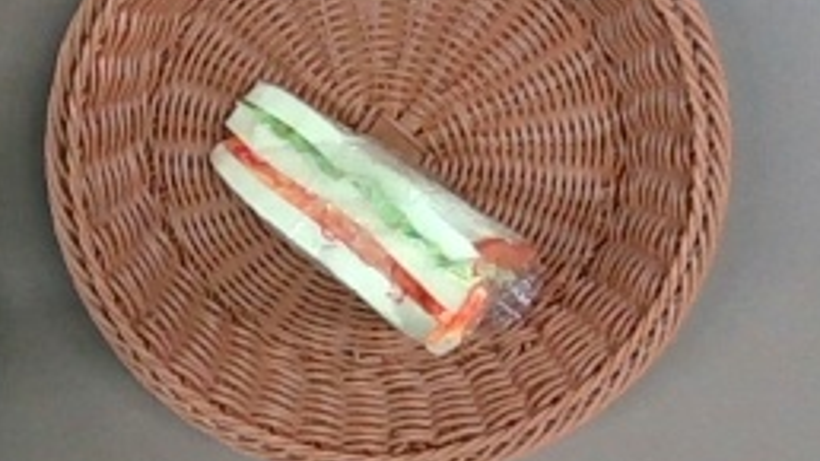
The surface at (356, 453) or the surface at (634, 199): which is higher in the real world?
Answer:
the surface at (356, 453)
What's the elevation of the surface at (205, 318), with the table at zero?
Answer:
roughly 2.3 centimetres
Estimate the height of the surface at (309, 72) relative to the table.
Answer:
roughly 1.6 centimetres
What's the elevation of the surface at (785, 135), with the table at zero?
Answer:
roughly 0.0 centimetres
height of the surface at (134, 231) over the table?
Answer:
roughly 2.8 centimetres
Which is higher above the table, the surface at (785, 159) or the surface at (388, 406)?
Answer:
the surface at (388, 406)
